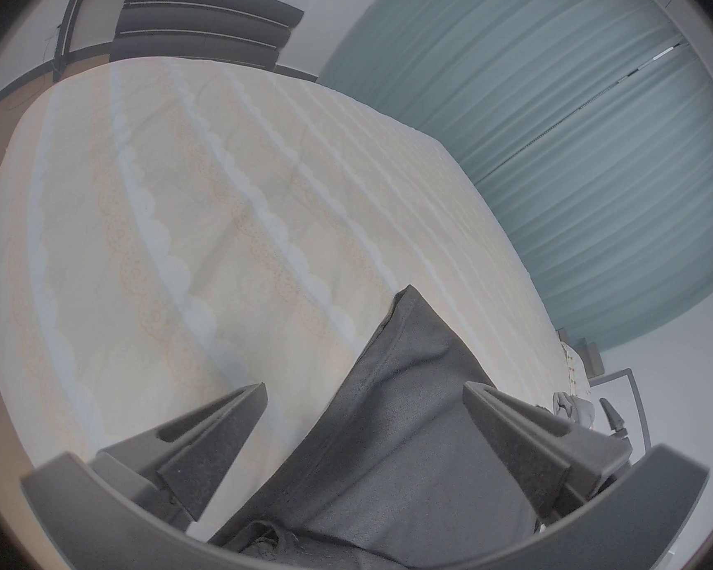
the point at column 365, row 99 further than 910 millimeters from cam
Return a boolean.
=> True
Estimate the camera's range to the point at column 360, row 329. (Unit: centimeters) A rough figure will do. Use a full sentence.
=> The z-distance from the camera to the point at column 360, row 329 is 16 centimeters.
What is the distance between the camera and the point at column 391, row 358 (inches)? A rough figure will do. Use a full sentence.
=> The z-distance from the camera to the point at column 391, row 358 is 6 inches.
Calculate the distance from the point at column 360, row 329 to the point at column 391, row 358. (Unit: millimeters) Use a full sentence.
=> As the crow flies, the point at column 360, row 329 to the point at column 391, row 358 is 33 millimeters.
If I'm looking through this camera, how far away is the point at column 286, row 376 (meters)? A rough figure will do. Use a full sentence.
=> The point at column 286, row 376 appears at a camera distance of 0.12 meters.
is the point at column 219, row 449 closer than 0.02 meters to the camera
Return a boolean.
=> False
